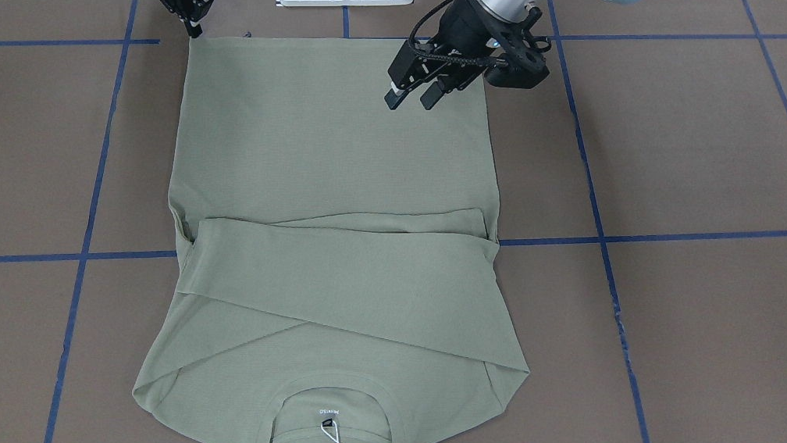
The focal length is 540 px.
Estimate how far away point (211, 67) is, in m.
0.956
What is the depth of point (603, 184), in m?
0.896
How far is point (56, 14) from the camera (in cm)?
99.5
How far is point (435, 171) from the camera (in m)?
0.892
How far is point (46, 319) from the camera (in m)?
0.770
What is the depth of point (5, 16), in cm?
98.2
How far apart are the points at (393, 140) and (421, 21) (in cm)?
26.1
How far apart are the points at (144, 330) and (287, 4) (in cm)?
62.1
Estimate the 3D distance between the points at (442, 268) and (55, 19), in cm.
82.8
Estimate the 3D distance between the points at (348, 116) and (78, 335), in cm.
52.1
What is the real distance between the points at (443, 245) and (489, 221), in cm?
9.0
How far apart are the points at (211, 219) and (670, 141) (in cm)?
77.6
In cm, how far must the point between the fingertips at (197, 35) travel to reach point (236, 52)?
7.9
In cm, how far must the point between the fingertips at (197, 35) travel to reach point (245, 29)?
8.7
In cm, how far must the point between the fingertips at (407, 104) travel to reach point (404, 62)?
9.9
